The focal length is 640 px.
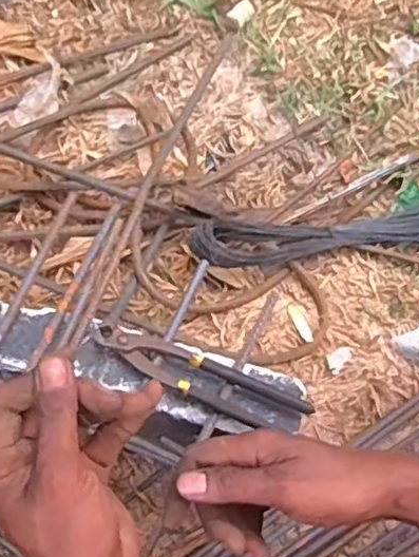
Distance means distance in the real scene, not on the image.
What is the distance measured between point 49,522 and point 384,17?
1.088 m

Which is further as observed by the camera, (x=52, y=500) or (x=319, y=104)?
(x=319, y=104)

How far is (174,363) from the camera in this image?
2.138 feet

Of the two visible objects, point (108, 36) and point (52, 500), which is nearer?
point (52, 500)

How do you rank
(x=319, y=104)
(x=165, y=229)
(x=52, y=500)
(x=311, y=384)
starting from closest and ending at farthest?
(x=52, y=500) → (x=311, y=384) → (x=165, y=229) → (x=319, y=104)

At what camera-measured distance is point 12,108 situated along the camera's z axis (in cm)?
107.3

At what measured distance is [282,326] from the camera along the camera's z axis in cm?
92.2

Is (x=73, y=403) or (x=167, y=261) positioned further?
(x=167, y=261)

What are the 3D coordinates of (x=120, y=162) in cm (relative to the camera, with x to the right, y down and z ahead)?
(-14.0, -18.3, 106.3)

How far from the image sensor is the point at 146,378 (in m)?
0.636

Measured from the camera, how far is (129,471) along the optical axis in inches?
32.25

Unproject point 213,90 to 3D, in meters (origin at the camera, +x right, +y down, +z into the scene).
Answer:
(0.009, -0.326, 1.162)

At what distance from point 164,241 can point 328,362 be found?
0.308 metres

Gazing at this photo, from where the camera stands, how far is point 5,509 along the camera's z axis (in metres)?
0.355

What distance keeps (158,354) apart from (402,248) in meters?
0.521

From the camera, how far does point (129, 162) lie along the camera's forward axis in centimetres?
106.4

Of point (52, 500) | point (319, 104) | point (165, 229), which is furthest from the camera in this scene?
point (319, 104)

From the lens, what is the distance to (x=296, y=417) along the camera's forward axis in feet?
2.085

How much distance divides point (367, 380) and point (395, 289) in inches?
6.67

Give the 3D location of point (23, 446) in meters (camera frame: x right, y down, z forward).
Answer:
(-0.107, 0.098, 0.370)

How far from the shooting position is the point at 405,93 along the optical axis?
1.105 meters

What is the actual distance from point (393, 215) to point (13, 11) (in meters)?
0.745

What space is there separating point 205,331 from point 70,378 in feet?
1.784
